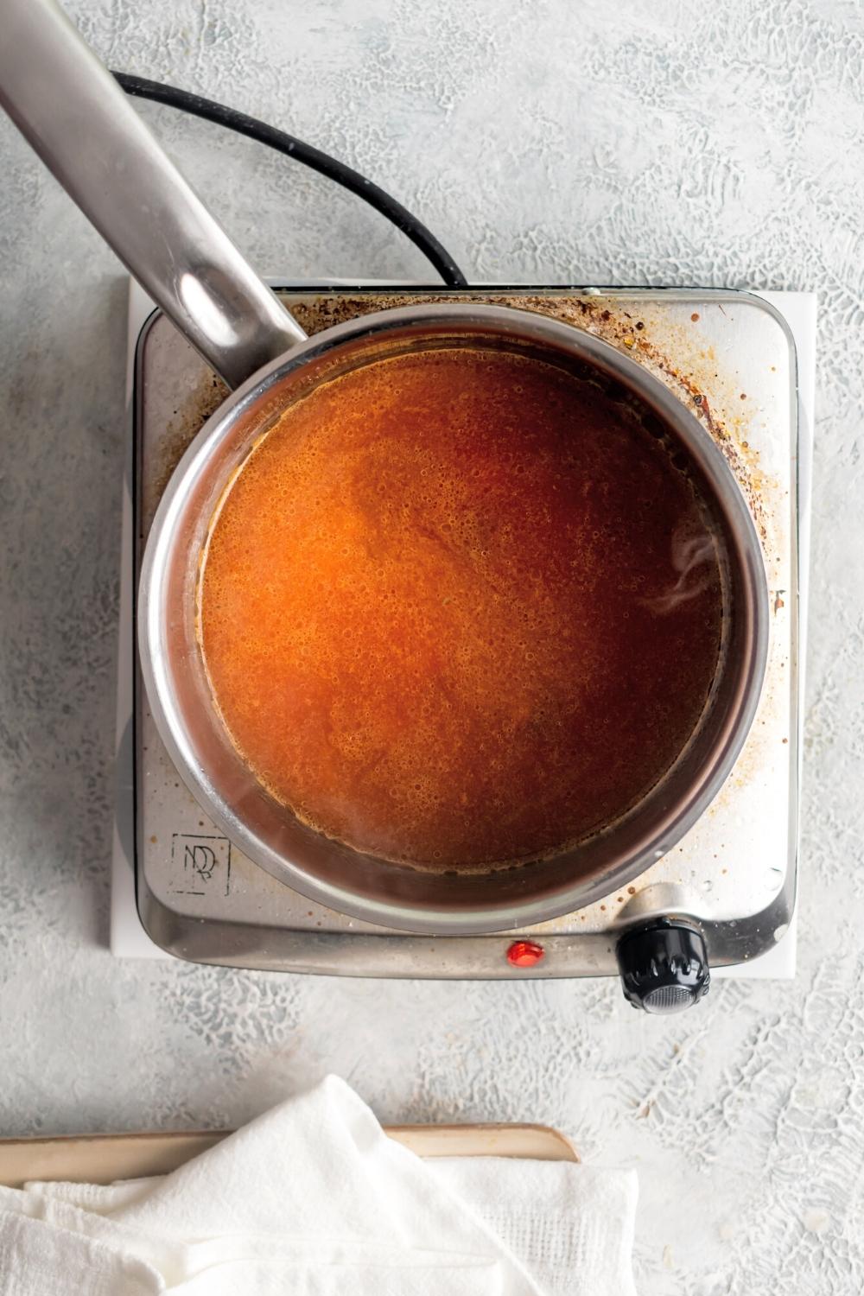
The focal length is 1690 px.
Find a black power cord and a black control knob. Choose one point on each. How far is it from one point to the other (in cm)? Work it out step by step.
Black power cord: at (306, 160), depth ≈ 60.9 cm
Black control knob: at (663, 964), depth ≈ 51.1 cm
Offset in the image plane ≈ 29.5 cm
Depth offset = 60.9 − 51.1 = 9.8 cm
Total distance = √(offset in the image plane² + depth offset²) = √(29.5² + 9.8²) = 31.1 cm
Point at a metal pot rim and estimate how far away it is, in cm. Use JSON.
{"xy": [531, 888], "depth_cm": 49.9}
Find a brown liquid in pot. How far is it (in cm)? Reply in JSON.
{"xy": [461, 608], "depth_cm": 53.7}
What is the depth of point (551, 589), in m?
0.534
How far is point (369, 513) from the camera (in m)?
0.535
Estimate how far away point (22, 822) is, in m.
0.618
